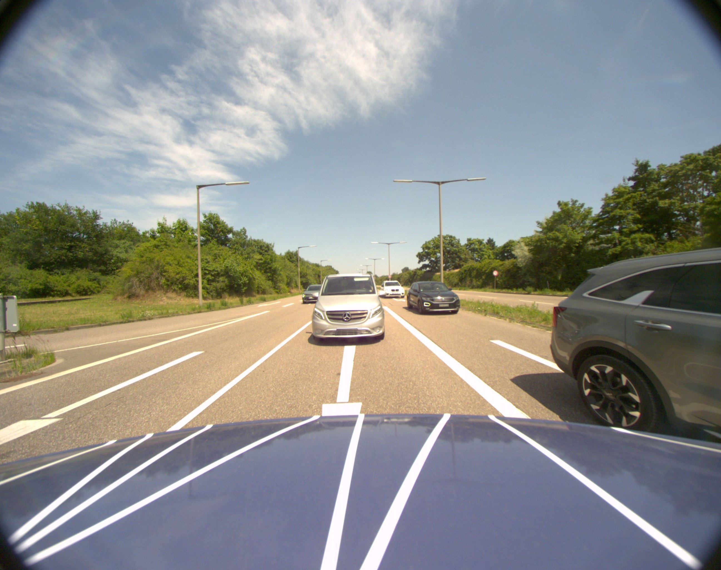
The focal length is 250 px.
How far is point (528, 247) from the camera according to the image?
1160 inches

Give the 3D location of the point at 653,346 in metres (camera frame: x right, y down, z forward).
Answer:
(2.39, 0.48, 2.07)

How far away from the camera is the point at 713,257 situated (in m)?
15.1

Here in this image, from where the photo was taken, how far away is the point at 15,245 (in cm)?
3338

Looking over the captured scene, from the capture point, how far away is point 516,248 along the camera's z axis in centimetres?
2876

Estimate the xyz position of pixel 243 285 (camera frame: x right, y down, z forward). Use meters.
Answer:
(-13.14, -0.26, 28.07)

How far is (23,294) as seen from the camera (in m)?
27.6

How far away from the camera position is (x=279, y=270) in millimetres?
38751

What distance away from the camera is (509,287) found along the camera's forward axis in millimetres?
30794

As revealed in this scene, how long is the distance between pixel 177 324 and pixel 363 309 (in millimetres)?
10800

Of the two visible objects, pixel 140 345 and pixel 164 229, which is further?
pixel 164 229

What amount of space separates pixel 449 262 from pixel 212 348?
69.1m

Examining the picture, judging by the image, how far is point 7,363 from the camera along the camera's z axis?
5394mm

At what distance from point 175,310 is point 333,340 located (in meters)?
15.7

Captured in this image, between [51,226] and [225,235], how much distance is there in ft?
81.9

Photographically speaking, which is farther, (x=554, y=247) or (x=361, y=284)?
(x=554, y=247)

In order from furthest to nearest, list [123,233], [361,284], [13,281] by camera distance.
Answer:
[123,233] → [13,281] → [361,284]

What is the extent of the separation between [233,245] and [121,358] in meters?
27.5

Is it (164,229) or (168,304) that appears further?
(164,229)

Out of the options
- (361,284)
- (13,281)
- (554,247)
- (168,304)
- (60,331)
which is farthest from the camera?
(13,281)

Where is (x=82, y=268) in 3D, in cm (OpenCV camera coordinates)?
(-4162, -280, 3773)

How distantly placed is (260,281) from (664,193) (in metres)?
39.5

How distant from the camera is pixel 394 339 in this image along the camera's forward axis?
7.44 meters
